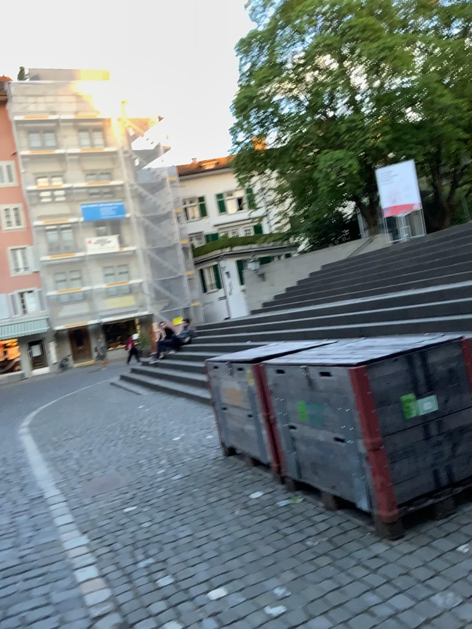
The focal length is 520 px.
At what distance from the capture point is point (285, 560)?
108 inches

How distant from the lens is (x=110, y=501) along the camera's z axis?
14.0 ft

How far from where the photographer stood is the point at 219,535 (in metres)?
3.21

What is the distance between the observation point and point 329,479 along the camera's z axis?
333 centimetres

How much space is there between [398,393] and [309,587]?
1084mm

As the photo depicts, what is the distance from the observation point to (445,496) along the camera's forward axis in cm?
295

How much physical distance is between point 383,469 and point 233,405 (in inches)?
79.7

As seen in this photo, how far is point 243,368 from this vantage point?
436cm

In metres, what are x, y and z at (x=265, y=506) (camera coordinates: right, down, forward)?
(0.21, 1.35, 3.55)

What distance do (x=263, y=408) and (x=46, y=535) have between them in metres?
1.82

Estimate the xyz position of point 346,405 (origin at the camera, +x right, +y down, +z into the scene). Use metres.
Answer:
(0.64, 0.56, 2.97)

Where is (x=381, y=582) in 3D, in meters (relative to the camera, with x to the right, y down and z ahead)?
(0.66, 1.25, 2.37)

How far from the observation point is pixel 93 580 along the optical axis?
9.71ft

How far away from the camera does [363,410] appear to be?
2.83m

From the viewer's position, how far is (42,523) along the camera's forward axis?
4.02 metres
